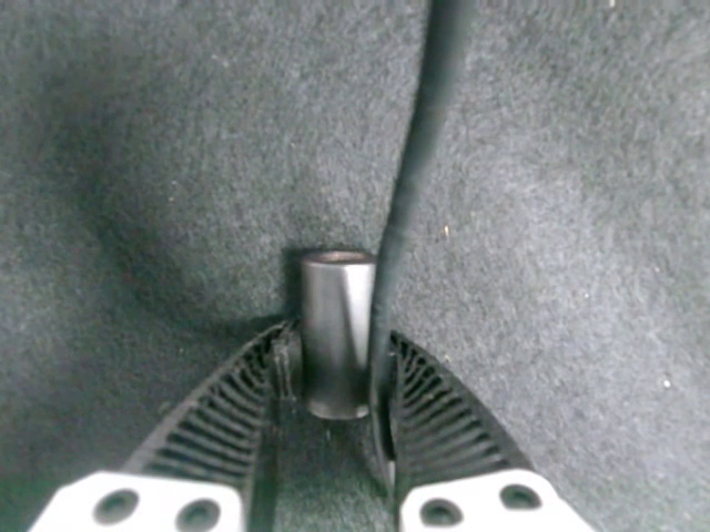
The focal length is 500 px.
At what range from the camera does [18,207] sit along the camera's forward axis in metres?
0.139

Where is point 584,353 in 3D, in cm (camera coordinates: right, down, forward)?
(6.3, 2.5, 14.7)

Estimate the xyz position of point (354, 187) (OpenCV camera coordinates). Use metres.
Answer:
(-0.004, -0.022, 0.138)

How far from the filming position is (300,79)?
0.133 meters

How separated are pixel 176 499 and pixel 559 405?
114 mm

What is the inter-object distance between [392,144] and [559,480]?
4.49 inches

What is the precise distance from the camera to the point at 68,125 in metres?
0.135

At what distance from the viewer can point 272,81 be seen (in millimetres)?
133

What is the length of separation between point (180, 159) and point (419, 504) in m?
0.107

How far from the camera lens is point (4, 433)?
0.148 meters

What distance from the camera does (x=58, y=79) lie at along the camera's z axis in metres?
0.133

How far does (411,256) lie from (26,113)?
0.112m

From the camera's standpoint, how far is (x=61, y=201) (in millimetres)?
139

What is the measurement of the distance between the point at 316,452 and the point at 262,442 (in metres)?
0.055

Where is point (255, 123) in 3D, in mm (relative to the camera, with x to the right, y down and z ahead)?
(-31, -39, 135)

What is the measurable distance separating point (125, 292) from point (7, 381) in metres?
0.045

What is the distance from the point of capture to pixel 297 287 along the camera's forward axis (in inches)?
5.64

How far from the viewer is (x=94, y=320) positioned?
0.144 meters
